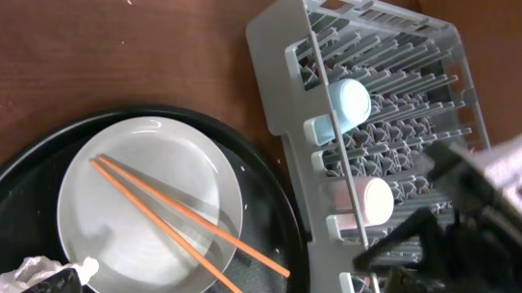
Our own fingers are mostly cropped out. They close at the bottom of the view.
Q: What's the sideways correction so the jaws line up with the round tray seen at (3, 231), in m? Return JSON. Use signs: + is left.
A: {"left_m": 0.188}
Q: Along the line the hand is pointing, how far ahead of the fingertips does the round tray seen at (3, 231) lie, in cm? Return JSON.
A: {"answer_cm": 13.3}
